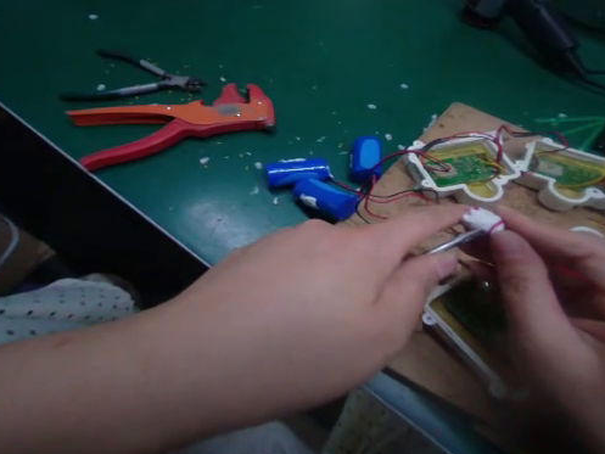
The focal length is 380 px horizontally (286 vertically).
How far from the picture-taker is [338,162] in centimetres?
33.6

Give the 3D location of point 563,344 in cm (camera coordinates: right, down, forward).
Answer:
(10.9, 6.4, 16.6)

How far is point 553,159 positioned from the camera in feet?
1.040

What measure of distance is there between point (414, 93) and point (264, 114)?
0.181m

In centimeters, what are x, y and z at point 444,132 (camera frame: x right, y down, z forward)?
(13.7, -12.1, 34.1)

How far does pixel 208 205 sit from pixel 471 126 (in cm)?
26.8

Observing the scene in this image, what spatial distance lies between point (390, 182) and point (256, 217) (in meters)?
0.116

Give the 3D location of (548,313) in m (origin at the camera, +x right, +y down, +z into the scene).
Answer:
(0.108, 0.049, 0.171)

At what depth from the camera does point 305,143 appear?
34.5 centimetres

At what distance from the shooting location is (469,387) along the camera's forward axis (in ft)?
0.798

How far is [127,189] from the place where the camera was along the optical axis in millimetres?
314

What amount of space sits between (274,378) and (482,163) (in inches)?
11.06

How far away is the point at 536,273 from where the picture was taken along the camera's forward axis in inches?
6.93

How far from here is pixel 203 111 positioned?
0.327 metres

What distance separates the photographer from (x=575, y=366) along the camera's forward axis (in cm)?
16.2

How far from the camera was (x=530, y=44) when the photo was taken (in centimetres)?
42.7
